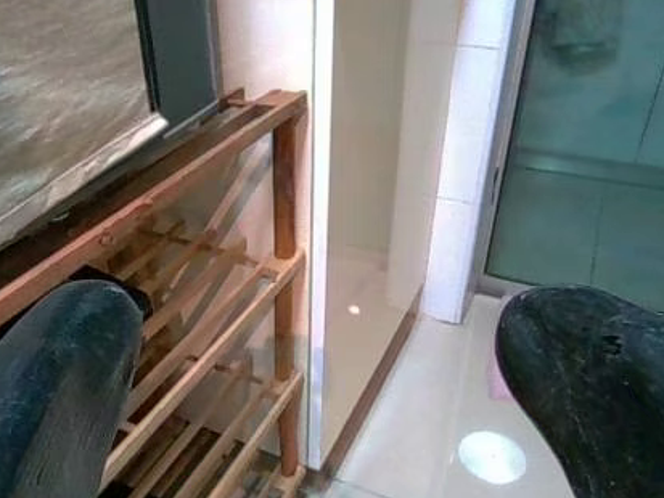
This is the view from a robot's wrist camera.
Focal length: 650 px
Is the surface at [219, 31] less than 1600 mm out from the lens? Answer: yes
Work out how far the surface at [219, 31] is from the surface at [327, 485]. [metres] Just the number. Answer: 0.683
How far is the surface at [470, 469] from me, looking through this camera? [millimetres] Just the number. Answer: 1016
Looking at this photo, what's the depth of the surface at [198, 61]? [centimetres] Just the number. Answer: 50.3
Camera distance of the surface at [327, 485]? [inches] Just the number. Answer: 38.8
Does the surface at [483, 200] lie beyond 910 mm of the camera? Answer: yes
